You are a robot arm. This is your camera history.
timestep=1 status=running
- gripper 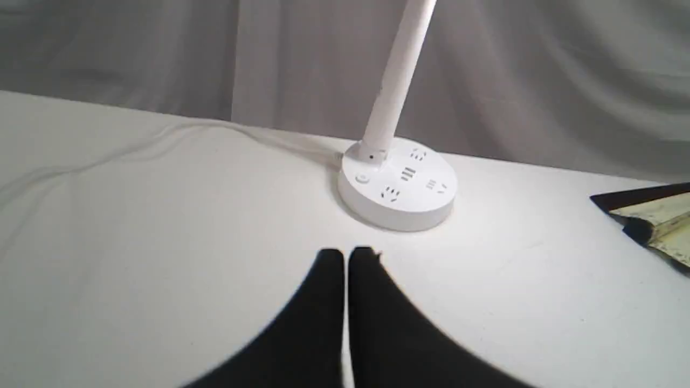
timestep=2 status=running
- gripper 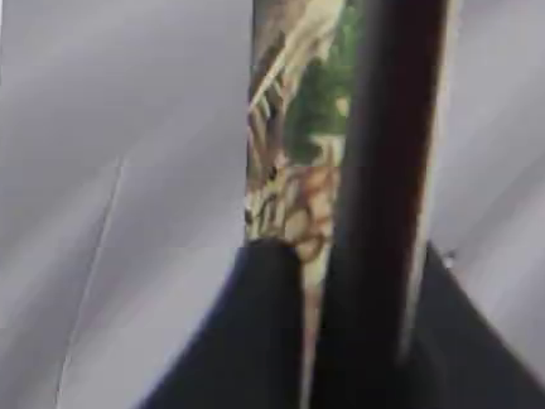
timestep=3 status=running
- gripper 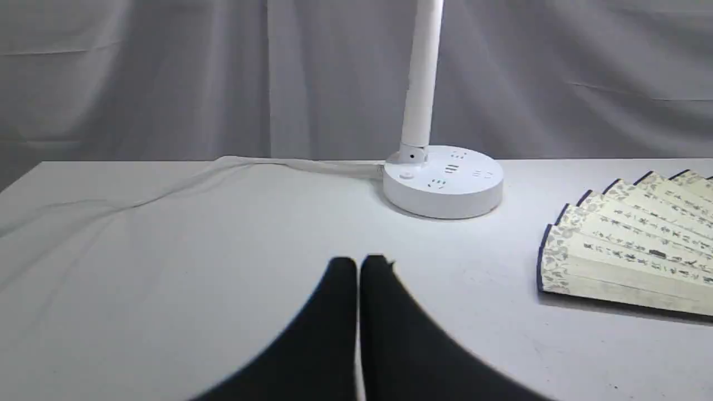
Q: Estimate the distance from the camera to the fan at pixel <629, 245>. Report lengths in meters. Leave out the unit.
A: 0.507
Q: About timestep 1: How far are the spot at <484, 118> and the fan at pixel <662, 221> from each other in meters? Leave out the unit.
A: 0.955
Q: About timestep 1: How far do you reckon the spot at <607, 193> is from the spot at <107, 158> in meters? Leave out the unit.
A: 0.650
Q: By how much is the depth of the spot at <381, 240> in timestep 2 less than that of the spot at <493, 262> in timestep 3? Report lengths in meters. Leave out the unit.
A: 0.388
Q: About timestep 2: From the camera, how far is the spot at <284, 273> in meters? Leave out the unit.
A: 0.109
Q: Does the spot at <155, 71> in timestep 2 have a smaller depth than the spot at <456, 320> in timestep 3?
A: No
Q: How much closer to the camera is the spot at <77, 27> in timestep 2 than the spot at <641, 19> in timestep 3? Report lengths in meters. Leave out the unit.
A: 0.210
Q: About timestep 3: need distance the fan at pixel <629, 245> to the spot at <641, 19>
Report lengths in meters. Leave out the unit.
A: 1.171
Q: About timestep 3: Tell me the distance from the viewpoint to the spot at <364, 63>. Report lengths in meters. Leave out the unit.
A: 1.301
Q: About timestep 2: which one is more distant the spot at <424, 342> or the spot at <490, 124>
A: spot at <490, 124>
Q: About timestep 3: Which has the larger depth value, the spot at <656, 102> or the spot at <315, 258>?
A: spot at <656, 102>
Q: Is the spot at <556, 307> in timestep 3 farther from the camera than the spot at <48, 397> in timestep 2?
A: No
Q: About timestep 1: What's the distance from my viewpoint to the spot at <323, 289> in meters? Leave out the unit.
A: 0.093
